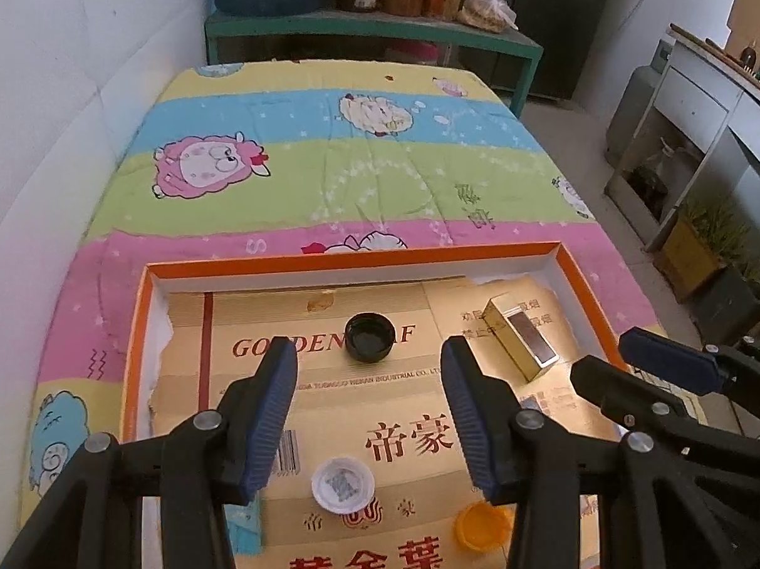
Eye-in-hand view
direction to move the orange cap located at [479, 527] to reach the striped sheep-print cloth located at [326, 159], left or right: left
direction to move the orange-rimmed tray located at [584, 295] to reach the black cap located at [369, 337], left or right: left
In image terms, the vertical direction the black cap located at [369, 337] must move to reach the orange cap located at [479, 527] is down.
Pushing the orange-rimmed tray located at [584, 295] to the striped sheep-print cloth located at [326, 159] moves it, in depth from the camera, farther
